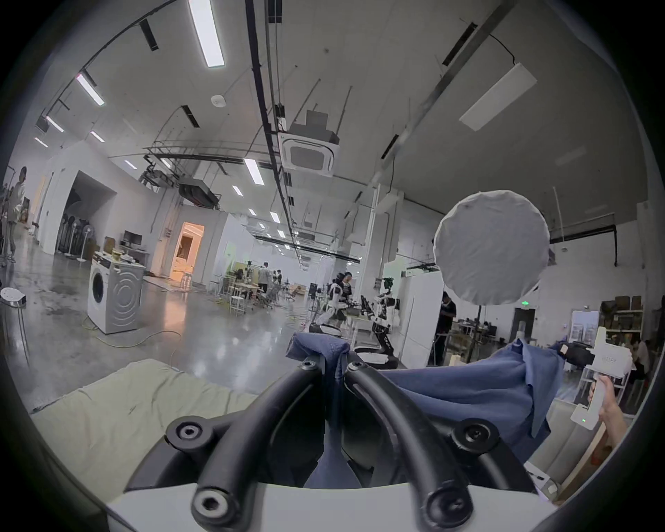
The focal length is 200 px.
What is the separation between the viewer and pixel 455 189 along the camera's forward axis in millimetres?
5385

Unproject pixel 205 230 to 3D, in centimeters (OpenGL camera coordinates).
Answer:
(-458.9, 132.5, -609.2)

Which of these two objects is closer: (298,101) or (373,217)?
(298,101)

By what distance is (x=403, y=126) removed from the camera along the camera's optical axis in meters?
3.78

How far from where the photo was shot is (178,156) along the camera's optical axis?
12.535ft

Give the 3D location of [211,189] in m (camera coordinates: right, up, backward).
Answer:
(-4.502, 2.854, -6.072)

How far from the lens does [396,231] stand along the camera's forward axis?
6350 mm

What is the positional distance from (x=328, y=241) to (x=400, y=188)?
3511 millimetres

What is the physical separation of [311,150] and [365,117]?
7.320 ft

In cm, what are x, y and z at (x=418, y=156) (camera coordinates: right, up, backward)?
(234.6, 302.7, -451.3)

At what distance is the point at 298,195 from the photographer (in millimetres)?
8080

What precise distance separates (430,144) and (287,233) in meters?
5.99

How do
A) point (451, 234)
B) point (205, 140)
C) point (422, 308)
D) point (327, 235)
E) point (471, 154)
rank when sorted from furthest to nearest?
point (327, 235)
point (205, 140)
point (471, 154)
point (422, 308)
point (451, 234)

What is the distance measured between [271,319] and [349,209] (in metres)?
5.32

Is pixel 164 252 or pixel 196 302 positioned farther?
pixel 164 252

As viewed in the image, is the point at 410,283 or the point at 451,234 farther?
the point at 410,283

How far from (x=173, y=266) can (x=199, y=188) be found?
2942mm

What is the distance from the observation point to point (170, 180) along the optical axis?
5.06m

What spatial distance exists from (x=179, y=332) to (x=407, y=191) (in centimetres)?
736.0

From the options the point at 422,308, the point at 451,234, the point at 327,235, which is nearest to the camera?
the point at 451,234

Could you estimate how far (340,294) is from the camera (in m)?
4.13

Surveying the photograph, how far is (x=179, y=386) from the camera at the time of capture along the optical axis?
678mm

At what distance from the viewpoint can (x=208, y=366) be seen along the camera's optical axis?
69.66 inches
